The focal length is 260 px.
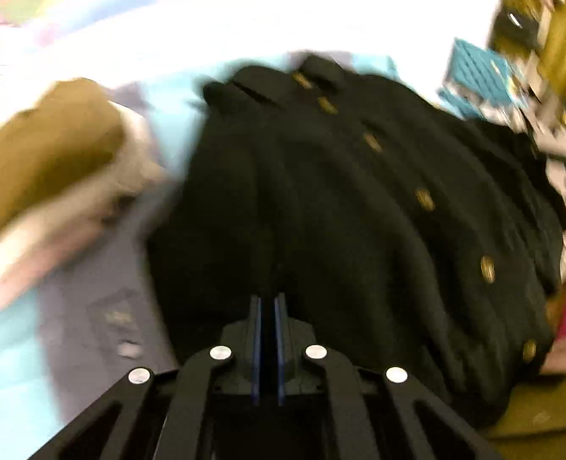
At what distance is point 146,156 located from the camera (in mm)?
203

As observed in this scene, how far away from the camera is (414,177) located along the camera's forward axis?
0.239m

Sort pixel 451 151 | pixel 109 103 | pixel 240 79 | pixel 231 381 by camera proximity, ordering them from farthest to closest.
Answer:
pixel 240 79 → pixel 451 151 → pixel 109 103 → pixel 231 381

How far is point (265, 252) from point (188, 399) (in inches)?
5.20

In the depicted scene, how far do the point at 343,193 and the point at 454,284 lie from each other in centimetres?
12.0

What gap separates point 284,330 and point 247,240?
0.102 metres

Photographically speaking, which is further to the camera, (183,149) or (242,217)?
(183,149)

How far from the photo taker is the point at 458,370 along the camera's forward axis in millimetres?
136

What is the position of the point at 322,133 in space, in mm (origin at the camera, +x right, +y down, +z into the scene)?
(42, -101, 261)

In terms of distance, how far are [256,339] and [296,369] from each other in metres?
0.020

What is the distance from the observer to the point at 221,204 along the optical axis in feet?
0.651

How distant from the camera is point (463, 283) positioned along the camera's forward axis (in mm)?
167

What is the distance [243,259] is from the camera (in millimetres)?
178

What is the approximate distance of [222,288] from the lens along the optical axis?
0.549ft

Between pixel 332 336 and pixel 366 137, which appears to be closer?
pixel 332 336

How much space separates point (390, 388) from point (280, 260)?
0.425 ft

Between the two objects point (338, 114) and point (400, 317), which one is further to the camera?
point (338, 114)

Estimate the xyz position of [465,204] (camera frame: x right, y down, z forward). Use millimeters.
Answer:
(184, -27, 218)

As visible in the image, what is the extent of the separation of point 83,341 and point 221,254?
13.4 centimetres

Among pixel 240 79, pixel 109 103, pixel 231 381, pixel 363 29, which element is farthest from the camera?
pixel 363 29

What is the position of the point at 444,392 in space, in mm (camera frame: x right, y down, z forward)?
(116, 112, 133)

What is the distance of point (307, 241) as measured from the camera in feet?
0.630

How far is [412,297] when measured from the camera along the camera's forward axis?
0.546 ft
